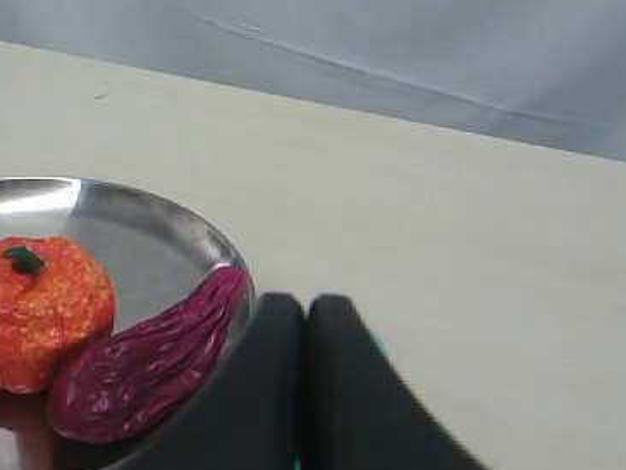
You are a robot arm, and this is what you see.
The camera is separated from the spot at pixel <269, 150> by 646 millimetres.
Ranking the spot at pixel <238, 279> and the spot at pixel <329, 37> by depth, the farther comes out as the spot at pixel <329, 37>.
From the spot at pixel <329, 37> to the spot at pixel <269, 150> it is 512 millimetres.
The depth of the spot at pixel <0, 150> is 613 millimetres.
